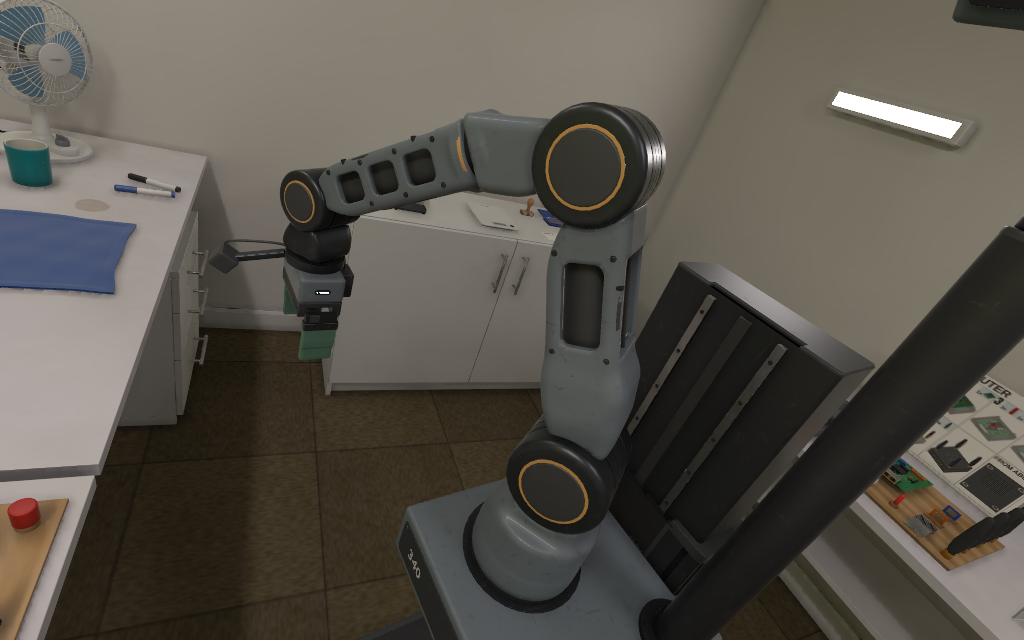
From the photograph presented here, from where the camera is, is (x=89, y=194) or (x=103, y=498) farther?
(x=103, y=498)

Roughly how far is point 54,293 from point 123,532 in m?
0.753

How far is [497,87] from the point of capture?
1.936 metres

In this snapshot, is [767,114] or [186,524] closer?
[186,524]

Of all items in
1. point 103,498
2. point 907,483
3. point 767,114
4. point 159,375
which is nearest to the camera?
point 907,483

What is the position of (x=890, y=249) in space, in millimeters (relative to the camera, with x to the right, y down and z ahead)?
(1306, -243, 1658)

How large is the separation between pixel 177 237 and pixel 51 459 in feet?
2.345

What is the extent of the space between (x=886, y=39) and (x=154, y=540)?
283.6 centimetres

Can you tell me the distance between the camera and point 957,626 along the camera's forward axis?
1.448m

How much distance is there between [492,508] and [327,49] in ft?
5.619

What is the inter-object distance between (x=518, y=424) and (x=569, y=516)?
171.9cm

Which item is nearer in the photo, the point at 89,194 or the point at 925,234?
the point at 89,194

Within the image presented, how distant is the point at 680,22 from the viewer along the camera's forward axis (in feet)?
6.729

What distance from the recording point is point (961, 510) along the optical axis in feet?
3.983

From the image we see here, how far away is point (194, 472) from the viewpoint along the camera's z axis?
1513mm

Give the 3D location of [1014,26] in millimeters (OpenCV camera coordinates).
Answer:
(302, -177, 289)

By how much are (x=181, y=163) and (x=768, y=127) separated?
7.501ft

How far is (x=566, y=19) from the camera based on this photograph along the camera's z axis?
1881 mm

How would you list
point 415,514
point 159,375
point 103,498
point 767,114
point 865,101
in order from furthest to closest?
1. point 767,114
2. point 865,101
3. point 159,375
4. point 103,498
5. point 415,514

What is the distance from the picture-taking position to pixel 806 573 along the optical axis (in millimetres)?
1842

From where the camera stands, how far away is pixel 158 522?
1358 millimetres

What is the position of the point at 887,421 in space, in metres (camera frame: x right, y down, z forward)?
(0.294, 0.080, 0.377)

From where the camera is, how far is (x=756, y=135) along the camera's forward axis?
2139 millimetres
